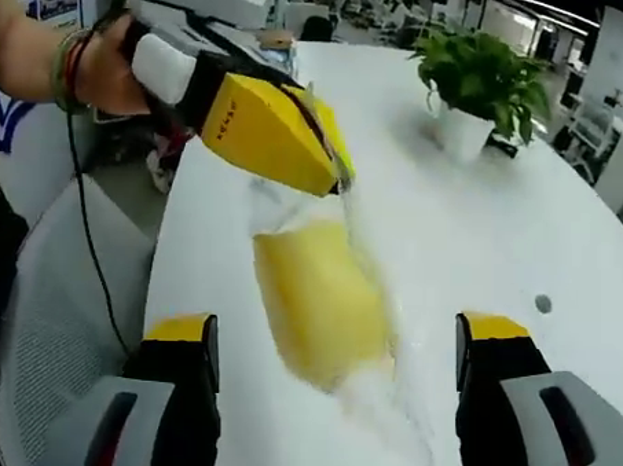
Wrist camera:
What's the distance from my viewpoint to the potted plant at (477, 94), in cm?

48.3 centimetres, roughly.

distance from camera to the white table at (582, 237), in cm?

Looks like 47.7 centimetres.

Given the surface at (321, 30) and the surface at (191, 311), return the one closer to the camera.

The surface at (191, 311) is closer to the camera.

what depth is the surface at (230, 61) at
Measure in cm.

Roughly 9.5 centimetres.

